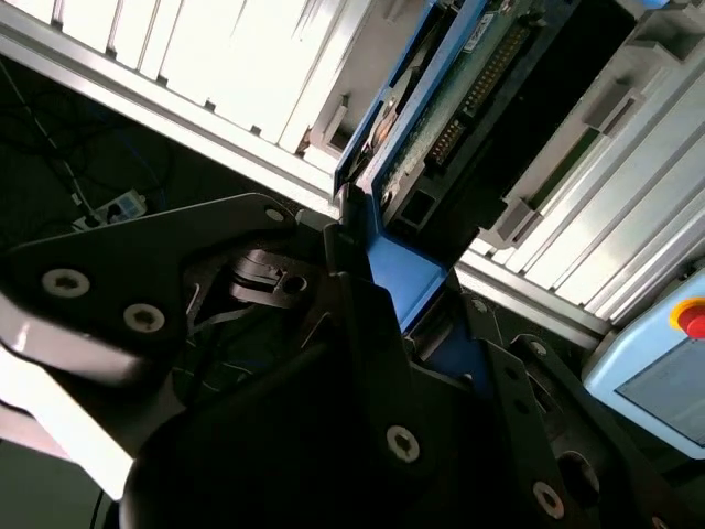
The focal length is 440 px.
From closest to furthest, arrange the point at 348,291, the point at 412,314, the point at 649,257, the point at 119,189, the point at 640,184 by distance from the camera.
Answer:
1. the point at 348,291
2. the point at 412,314
3. the point at 640,184
4. the point at 649,257
5. the point at 119,189

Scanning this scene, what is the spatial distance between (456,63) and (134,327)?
0.395ft

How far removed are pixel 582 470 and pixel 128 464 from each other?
9.0 cm

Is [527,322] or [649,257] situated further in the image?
[527,322]

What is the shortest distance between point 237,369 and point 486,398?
5.145 ft

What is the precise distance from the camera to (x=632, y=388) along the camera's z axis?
0.451m

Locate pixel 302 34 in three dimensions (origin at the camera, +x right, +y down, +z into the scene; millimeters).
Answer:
(-36, -170, 322)

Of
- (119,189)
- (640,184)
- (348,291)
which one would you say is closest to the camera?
(348,291)

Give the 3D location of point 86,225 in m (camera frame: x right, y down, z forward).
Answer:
(-0.794, -0.111, 1.295)

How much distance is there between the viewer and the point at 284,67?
1.095 feet

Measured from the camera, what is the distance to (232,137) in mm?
360

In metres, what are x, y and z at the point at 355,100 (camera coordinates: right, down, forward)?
(0.003, -0.126, 0.339)

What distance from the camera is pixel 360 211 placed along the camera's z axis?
14.5 cm

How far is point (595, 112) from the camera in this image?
33.4cm

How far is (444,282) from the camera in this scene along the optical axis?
136 millimetres

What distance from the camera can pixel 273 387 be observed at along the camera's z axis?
0.073 m

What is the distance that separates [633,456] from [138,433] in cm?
9.9

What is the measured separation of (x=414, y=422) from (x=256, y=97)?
328mm

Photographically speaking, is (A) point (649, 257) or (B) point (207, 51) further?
(A) point (649, 257)

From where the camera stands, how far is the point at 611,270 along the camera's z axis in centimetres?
42.3

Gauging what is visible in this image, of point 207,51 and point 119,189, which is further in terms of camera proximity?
point 119,189

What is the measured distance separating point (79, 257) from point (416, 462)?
0.206 ft

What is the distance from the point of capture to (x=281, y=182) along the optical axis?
37.8 centimetres
